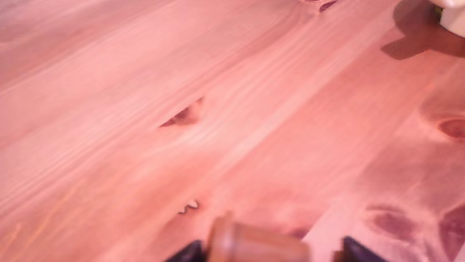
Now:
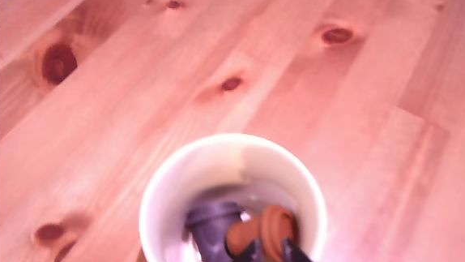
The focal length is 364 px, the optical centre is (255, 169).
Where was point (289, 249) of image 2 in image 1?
on the gripper
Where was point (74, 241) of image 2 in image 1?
[335, 0]
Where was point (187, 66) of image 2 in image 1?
out of view
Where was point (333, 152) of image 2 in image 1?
out of view
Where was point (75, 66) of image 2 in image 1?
out of view
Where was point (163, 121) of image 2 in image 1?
out of view
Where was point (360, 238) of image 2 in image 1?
out of view
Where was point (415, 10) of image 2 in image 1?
out of view
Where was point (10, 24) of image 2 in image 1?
out of view
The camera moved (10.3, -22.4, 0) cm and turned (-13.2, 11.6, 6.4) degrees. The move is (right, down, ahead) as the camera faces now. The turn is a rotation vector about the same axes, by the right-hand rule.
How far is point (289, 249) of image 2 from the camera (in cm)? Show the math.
Same point in image 1: it moves with the camera, so can't triangulate
Depth by eye: about 11.5 cm
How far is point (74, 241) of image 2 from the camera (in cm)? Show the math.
Same point in image 1: (335, 0)
Lens distortion: small
Corrected for the turn = (335, 0) rotated by (13.2, -11.6, -6.4) degrees = (239, -117)
Parallax in y = -117 - 241 = -358 px
Pixels from centre = -117 - 169 = -286 px
Depth = (focal length * move down - pixels from centre * move ahead) / parallax = (364 * (-22.4) - (-286) * 0) / (-358) = (-8153.6 - 0) / (-358) = -8153.6 / (-358) = 22.8 cm
